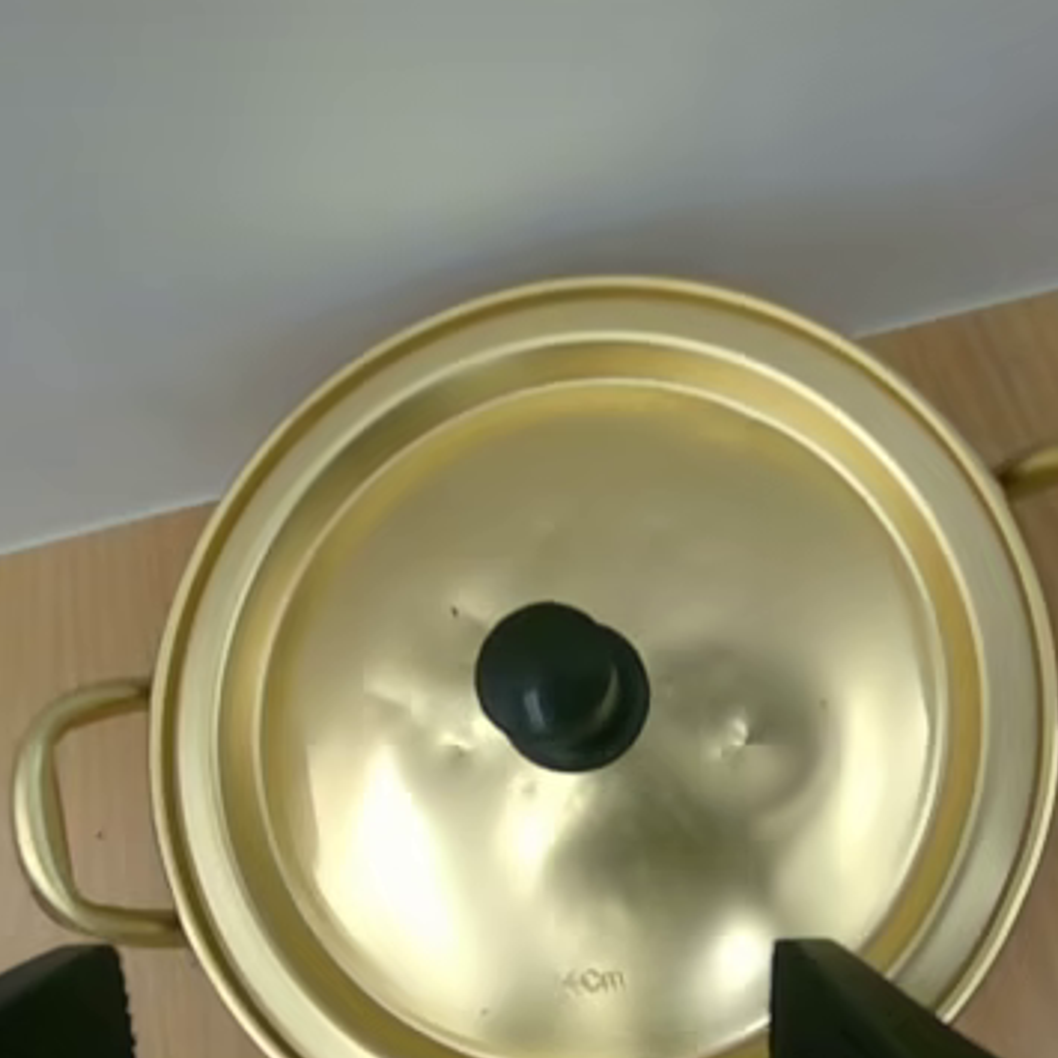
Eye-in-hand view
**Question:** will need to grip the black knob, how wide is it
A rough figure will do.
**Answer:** 31 mm.

